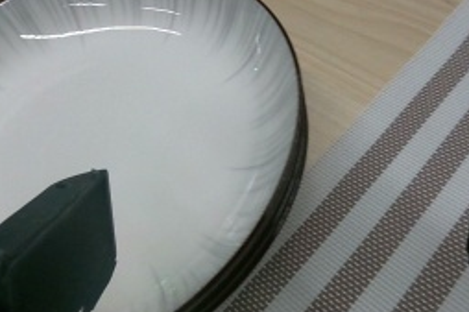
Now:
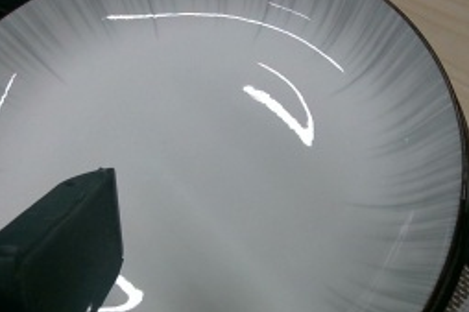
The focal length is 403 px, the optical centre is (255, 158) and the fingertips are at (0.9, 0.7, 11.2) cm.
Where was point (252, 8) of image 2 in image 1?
[161, 18]
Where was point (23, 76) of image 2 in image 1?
out of view
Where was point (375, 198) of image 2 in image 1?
[248, 161]
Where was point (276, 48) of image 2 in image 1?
[181, 51]
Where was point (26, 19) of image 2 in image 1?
out of view
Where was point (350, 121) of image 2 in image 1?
[237, 104]
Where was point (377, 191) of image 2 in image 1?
[250, 155]
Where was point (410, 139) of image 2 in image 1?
[273, 111]
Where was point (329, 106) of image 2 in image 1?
[220, 92]
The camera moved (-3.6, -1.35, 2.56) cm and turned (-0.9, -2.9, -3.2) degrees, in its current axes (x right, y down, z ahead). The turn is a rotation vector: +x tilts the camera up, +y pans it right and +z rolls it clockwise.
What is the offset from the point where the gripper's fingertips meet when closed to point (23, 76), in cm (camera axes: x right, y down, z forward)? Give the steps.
Same point in image 1: out of view, so can't triangulate
Estimated depth ≈ 18.6 cm
Right of the camera ≈ -10.9 cm
Down from the camera ≈ -3.8 cm
Offset = (right, down, depth) - fingertips = (-10.9, -3.8, 18.6) - (0.9, 0.7, 11.2) = (-11.8, -4.5, 7.4) cm
Would closing now pinch that exact spot? no
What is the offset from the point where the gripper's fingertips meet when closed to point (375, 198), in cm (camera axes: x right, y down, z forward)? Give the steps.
Same point in image 1: (248, 161)
Lens distortion: small
Without the rotation = (248, 161) rotated by (0.9, 2.9, 3.2) degrees = (268, 155)
Parallax in x = 268 - 375 = -107 px
Pixels from centre = 268 - 255 = 13 px
Depth = (focal length · move right - pixels from centre · move ahead) / parallax = (403 · (-3.6) - 13 · 2.56) / (-107) = (-1450.8 - 33.28) / (-107) = -1484.08 / (-107) = 13.9 cm
Right of the camera = (x - centre x) · depth / focal length = (375 - 255) · 13.9 / 403 = 4.1 cm
Down from the camera = (y - centre y) · depth / focal length = (198 - 158) · 13.9 / 403 = 1.4 cm
Offset = (right, down, depth) - fingertips = (4.1, 1.4, 13.9) - (0.9, 0.7, 11.2) = (3.2, 0.7, 2.7) cm
Would closing now pinch that exact spot? no
